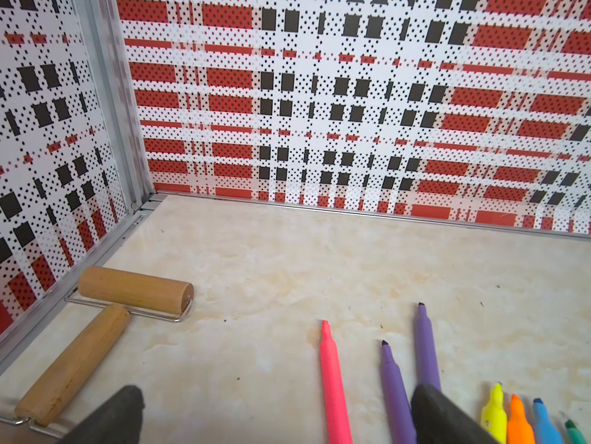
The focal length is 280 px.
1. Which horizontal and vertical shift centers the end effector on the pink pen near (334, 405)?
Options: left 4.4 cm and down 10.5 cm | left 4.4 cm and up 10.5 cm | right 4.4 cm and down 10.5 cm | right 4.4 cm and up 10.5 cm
right 4.4 cm and down 10.5 cm
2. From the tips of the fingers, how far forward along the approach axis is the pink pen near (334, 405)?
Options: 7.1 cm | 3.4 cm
7.1 cm
